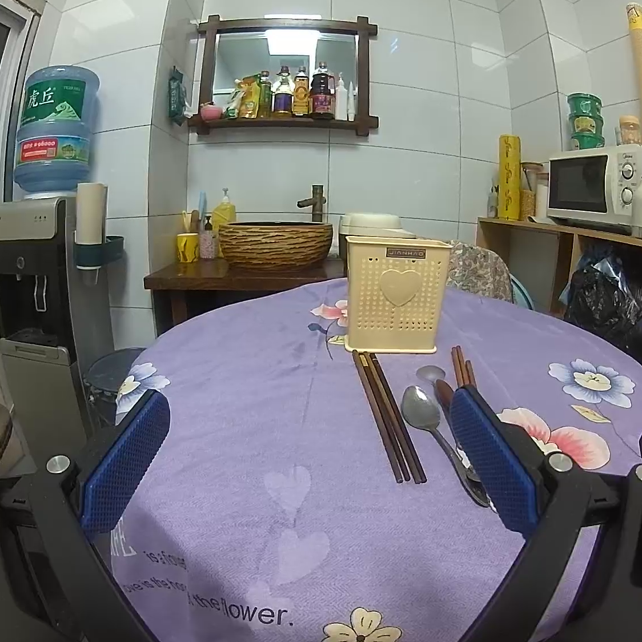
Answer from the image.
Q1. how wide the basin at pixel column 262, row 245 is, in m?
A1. 0.14 m.

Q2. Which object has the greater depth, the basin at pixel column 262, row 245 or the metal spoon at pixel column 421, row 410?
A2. The basin.

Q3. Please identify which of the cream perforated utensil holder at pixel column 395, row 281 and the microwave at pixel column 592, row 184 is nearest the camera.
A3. The cream perforated utensil holder.

